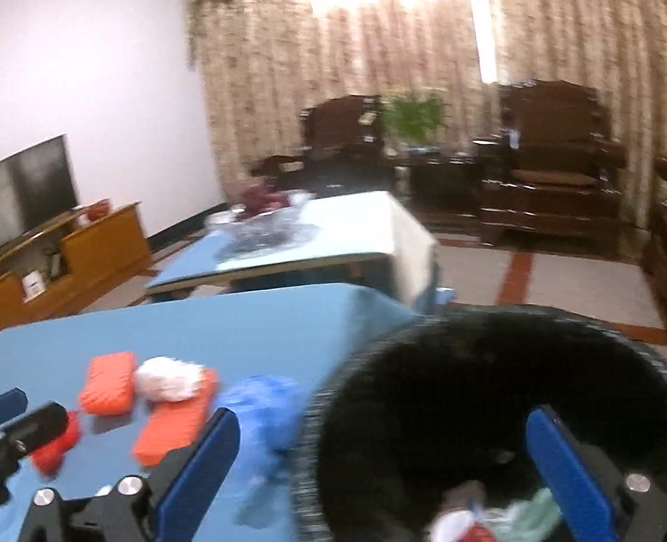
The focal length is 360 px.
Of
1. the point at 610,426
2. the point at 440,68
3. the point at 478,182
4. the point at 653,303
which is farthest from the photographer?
the point at 440,68

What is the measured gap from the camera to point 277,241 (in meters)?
0.830

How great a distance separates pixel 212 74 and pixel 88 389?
4.148 meters

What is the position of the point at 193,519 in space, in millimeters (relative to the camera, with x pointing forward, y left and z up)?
(70, 38, -61)

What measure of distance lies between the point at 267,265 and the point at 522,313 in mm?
506

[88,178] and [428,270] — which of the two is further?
[88,178]

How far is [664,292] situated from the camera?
3.083 ft

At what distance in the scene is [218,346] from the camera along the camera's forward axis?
46.3 centimetres

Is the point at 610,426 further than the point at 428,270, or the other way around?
the point at 428,270

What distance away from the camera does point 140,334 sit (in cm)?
54.7

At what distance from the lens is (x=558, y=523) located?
10.26 inches

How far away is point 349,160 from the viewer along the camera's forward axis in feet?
7.852

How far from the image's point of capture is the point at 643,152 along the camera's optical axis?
1664mm

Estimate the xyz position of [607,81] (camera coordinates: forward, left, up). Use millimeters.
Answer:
(1641, -1775, 1383)

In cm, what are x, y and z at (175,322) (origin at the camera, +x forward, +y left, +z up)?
(56.2, 27.0, -8.0)

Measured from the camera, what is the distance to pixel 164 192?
3.483 m

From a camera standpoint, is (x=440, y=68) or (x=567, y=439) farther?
(x=440, y=68)

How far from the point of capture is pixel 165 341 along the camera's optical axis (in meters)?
0.507

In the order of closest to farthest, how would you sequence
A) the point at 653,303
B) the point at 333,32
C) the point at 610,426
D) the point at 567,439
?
the point at 567,439 → the point at 610,426 → the point at 653,303 → the point at 333,32

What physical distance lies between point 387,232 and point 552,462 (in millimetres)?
700

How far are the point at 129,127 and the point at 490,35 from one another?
3.312 metres

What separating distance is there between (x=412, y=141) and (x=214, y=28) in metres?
2.950

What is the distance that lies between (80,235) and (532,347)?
314.3 centimetres
